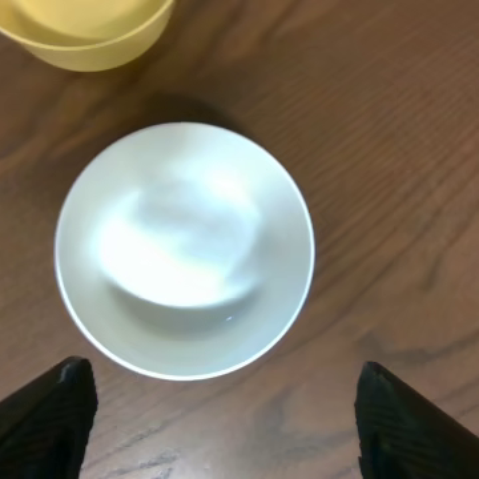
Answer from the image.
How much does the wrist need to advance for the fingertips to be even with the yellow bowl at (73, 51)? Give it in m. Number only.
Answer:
0.153
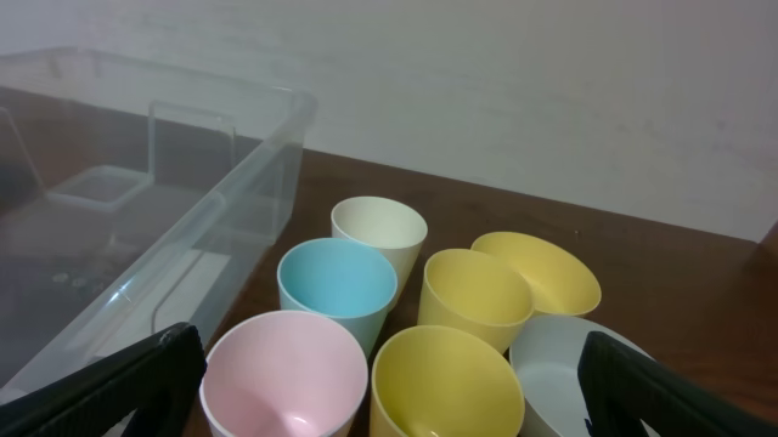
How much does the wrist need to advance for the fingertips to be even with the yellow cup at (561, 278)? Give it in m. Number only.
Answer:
0.264
